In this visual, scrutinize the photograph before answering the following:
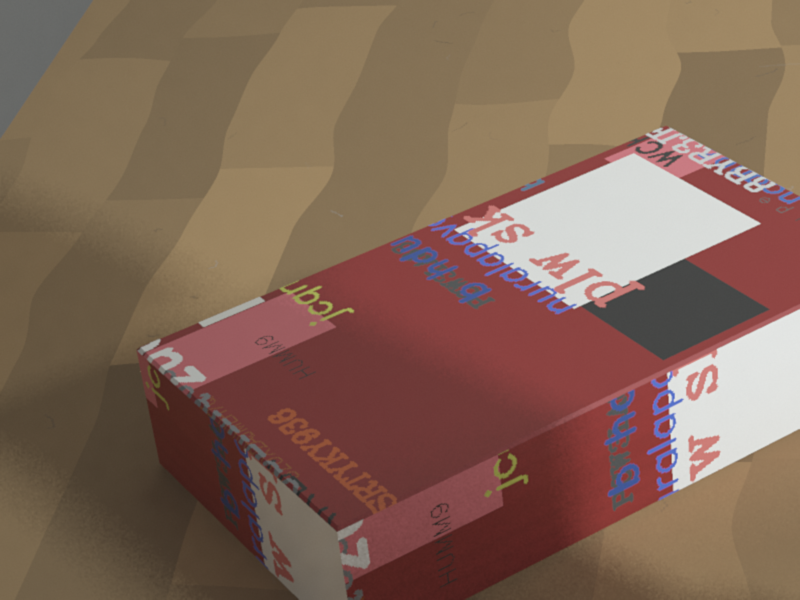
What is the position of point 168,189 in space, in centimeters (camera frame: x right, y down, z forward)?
(-7.1, -3.4, 66.6)

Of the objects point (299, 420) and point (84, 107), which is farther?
point (84, 107)

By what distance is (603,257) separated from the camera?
53.6cm

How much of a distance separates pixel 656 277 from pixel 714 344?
33 mm

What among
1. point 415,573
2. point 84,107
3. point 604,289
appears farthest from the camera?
point 84,107

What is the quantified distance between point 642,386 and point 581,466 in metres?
0.023

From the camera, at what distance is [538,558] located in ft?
1.619

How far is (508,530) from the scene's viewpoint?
1.589ft

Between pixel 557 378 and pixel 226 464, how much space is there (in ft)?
0.256

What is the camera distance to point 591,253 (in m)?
0.539

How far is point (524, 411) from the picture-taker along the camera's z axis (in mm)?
484

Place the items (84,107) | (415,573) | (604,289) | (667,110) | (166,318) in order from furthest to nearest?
(84,107) > (667,110) > (166,318) > (604,289) > (415,573)

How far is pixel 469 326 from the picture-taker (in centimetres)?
51.6

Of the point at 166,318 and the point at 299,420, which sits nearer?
the point at 299,420

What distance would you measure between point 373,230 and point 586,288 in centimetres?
12.0

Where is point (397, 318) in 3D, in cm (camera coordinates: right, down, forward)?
(-0.1, 0.4, 52.3)

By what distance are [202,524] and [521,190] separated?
0.405ft

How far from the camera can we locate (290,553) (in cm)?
48.5

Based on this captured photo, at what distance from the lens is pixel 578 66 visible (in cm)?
70.7

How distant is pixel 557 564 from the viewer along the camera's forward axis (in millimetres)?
494

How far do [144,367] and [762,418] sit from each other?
148mm

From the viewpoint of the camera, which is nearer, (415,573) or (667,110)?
(415,573)

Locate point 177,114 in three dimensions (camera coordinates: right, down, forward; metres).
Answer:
(-0.072, -0.060, 0.709)
